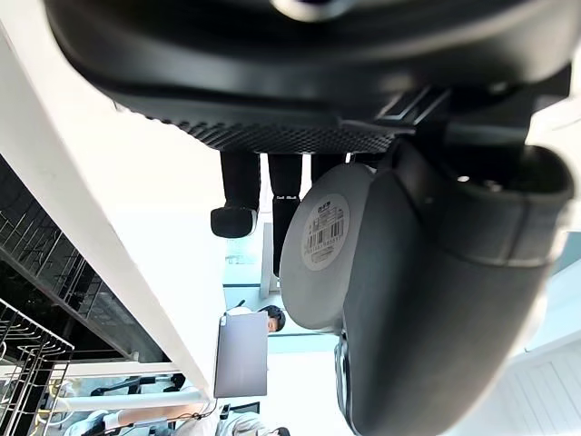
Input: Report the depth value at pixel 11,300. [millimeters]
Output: Approximately 381 mm
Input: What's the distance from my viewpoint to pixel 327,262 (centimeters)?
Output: Approximately 9.5 cm
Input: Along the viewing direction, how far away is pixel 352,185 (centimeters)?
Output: Approximately 9.5 cm
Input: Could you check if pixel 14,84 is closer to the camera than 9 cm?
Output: Nope
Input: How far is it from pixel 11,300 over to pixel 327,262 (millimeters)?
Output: Approximately 526 mm
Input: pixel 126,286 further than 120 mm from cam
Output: Yep
